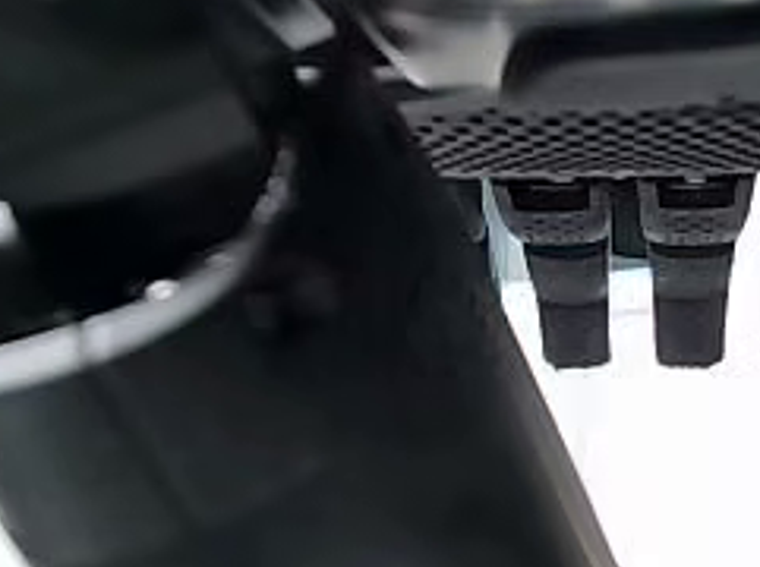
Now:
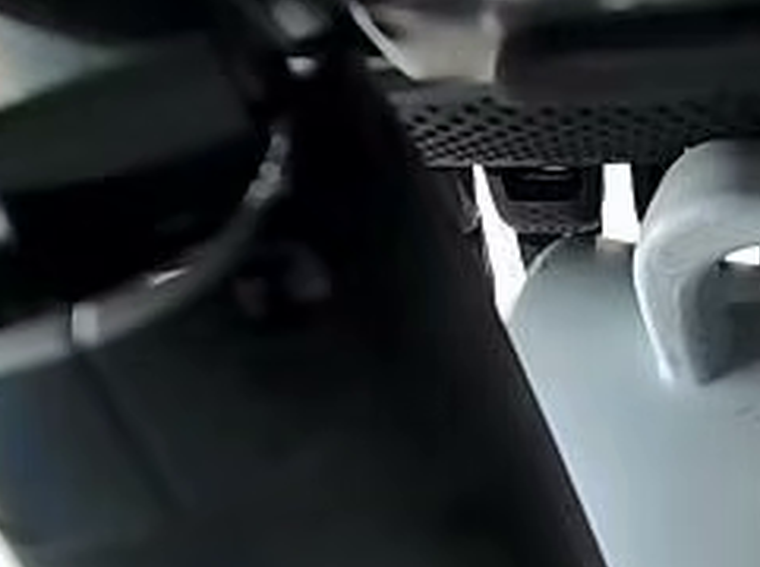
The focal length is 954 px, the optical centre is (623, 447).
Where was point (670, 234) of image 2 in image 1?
moved
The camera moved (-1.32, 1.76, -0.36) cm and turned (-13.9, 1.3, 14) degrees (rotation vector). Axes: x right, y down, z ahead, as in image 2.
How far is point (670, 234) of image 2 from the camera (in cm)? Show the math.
Same point in image 1: it moved, so can't triangulate
Depth by eye: about 9.0 cm
